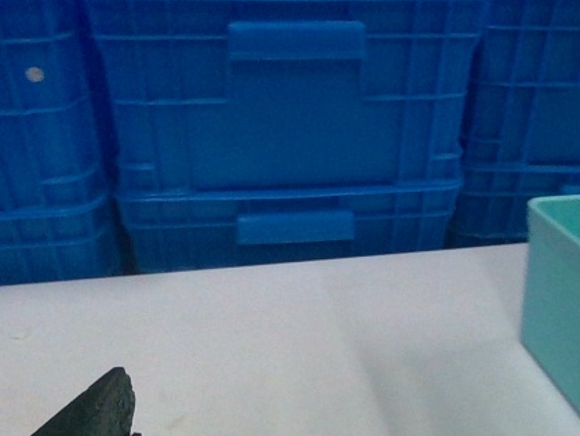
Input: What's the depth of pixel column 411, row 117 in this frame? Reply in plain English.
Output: I'd estimate 18.9 inches.
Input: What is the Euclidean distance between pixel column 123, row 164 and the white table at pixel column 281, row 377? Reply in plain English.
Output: About 9.3 inches apart.
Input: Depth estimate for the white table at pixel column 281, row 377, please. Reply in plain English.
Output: It's about 14.1 inches away.
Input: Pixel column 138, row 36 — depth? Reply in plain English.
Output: That's 17.0 inches.
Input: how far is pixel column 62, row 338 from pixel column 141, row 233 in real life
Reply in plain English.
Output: roughly 5.1 inches
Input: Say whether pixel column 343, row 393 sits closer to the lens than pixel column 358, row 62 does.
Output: yes
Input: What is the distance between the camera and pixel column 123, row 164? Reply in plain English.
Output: It's 19.0 inches away.
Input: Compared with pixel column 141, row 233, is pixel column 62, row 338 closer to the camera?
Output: yes
